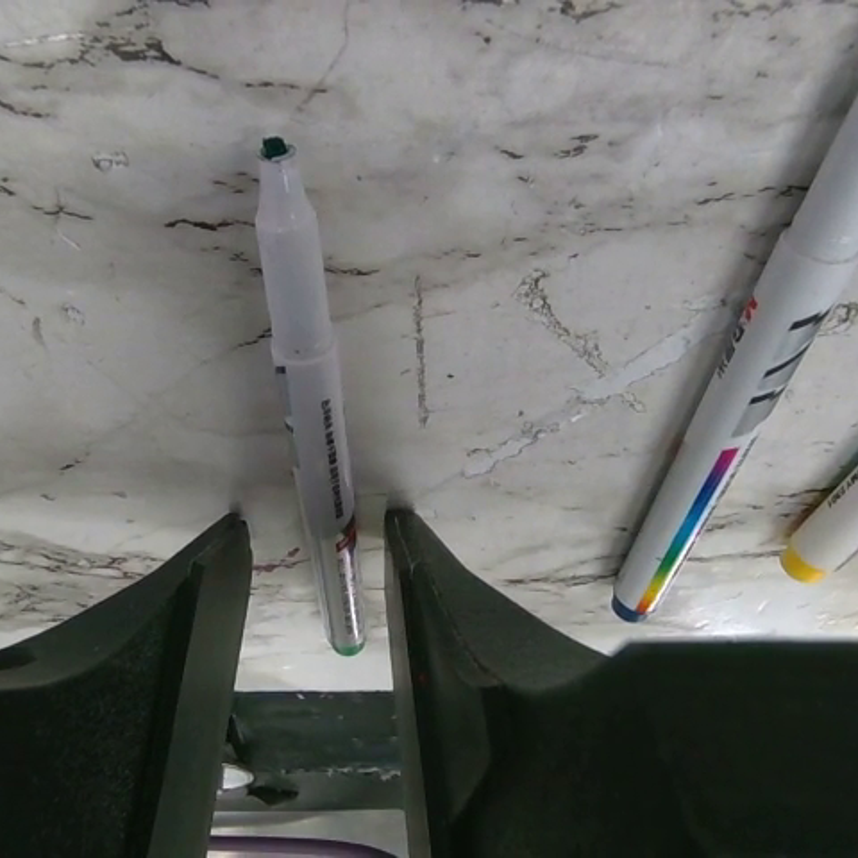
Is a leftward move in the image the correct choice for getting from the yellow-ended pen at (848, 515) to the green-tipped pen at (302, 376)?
Yes.
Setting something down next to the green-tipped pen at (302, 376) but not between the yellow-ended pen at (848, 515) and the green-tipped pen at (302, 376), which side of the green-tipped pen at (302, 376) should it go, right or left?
Left.
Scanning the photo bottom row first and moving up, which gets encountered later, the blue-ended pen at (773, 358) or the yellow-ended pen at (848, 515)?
The blue-ended pen.
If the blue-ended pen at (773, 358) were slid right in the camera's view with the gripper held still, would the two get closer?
No.
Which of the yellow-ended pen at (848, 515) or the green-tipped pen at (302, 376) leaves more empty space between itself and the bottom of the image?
The green-tipped pen.
